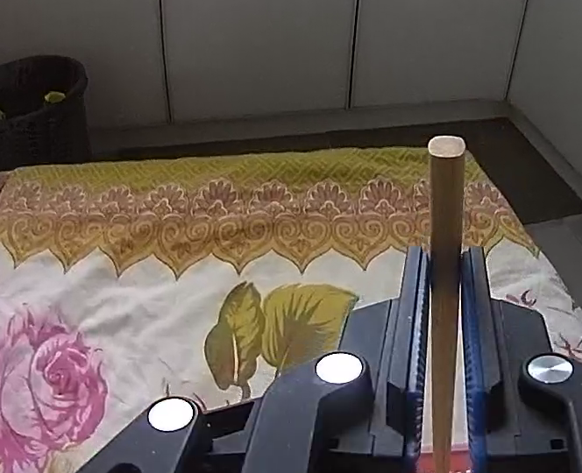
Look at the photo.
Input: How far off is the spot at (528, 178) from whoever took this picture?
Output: Approximately 113 centimetres.
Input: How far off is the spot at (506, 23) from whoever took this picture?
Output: Approximately 109 centimetres.
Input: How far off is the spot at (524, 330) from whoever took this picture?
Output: Approximately 9 centimetres.
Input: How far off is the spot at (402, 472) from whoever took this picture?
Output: Approximately 7 centimetres.
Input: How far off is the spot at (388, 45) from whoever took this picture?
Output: Approximately 110 centimetres.
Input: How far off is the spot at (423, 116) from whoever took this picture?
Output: Approximately 125 centimetres.
